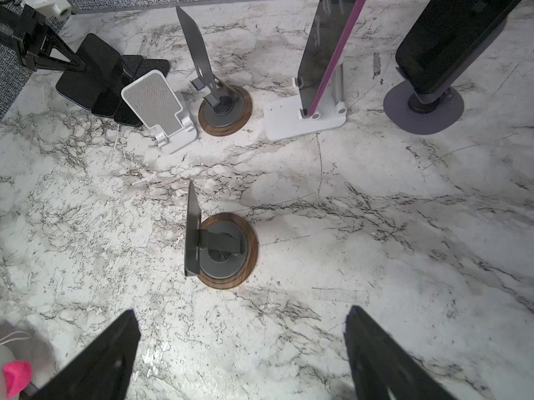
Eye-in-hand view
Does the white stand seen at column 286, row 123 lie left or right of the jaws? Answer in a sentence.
To grasp the white stand seen at column 286, row 123, the jaws have to slide right.
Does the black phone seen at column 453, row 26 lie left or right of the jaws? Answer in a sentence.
To grasp the black phone seen at column 453, row 26, the jaws have to slide right.
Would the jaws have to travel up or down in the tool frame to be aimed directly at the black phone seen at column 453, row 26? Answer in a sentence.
In gripper coordinates, pointing straight at the black phone seen at column 453, row 26 requires the gripper to move up.
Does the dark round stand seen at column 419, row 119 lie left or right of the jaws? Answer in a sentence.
To grasp the dark round stand seen at column 419, row 119, the jaws have to slide right.
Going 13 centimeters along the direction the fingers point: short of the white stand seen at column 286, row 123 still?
Yes
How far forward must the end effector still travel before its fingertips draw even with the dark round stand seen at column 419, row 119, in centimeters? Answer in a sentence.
The fingertips would draw even with the dark round stand seen at column 419, row 119 after a forward move of 23.6 centimeters.
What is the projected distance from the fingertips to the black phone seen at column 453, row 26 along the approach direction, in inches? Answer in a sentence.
Along the gripper's pointing direction, the black phone seen at column 453, row 26 lies ahead of the fingertips by 7.6 inches.
